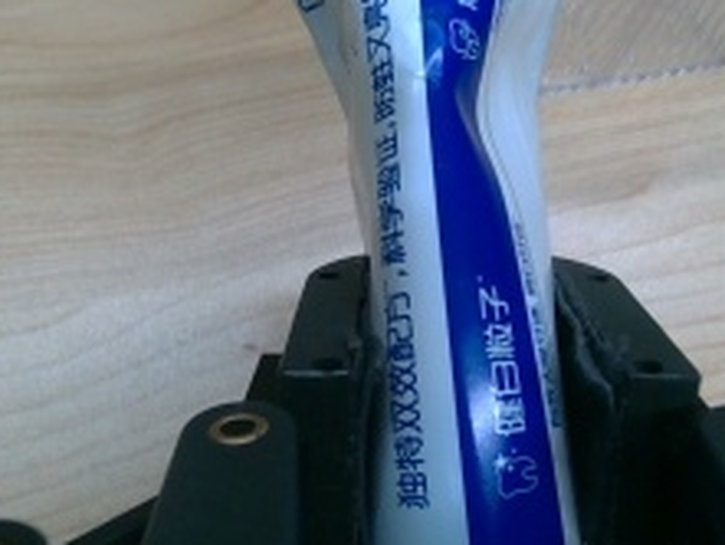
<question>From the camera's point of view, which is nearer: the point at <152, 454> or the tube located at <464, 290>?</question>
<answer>The tube located at <464, 290>.</answer>
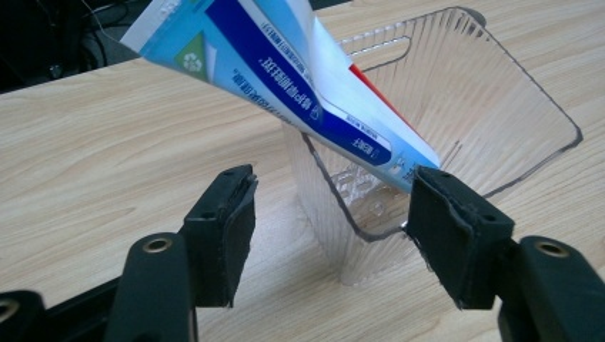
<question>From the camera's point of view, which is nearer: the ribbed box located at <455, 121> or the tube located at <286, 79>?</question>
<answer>The tube.</answer>
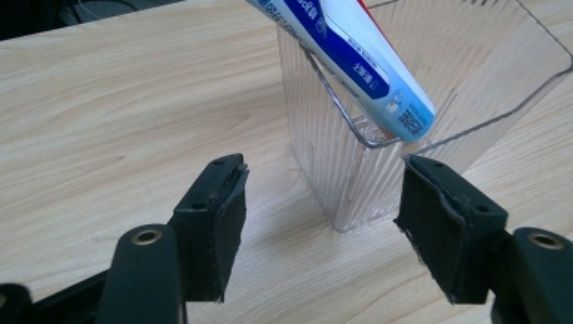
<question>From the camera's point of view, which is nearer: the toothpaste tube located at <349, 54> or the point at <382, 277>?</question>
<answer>The toothpaste tube located at <349, 54>.</answer>
